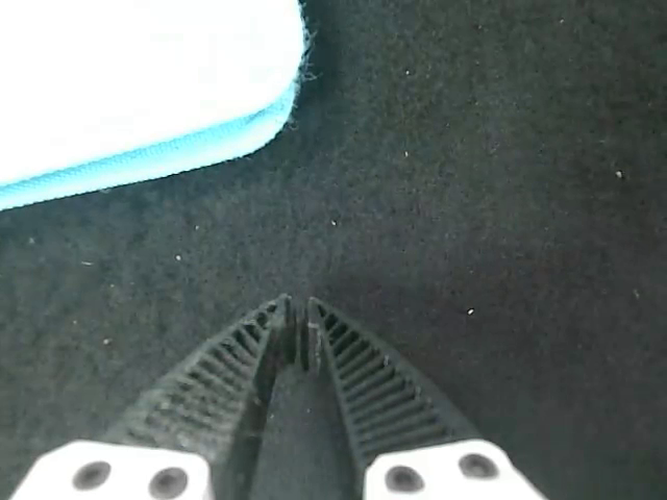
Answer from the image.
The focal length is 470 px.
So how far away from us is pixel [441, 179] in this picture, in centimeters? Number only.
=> 14.5
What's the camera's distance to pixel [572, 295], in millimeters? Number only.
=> 142
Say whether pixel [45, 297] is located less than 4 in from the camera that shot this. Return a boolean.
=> False
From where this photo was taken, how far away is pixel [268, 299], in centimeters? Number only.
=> 14.3
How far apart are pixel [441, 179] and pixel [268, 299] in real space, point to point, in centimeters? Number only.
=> 6.4
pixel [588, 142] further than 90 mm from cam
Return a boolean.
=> True
